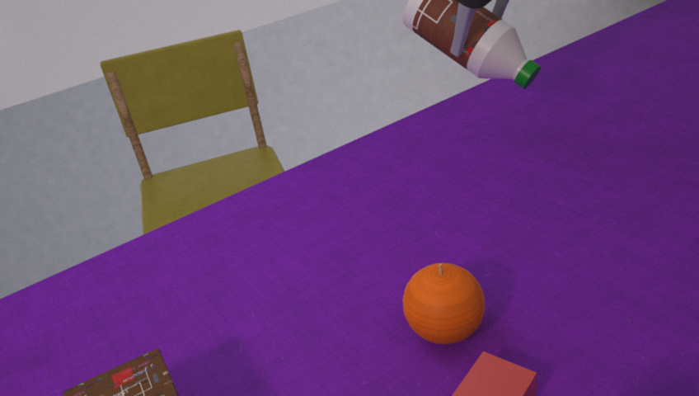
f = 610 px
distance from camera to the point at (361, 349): 54.0 cm.
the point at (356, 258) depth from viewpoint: 65.2 cm.
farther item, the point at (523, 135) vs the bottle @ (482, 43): The point at (523, 135).
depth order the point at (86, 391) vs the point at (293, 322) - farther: The point at (293, 322).
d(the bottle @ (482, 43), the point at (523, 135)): 20.2 cm.
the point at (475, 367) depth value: 47.1 cm.
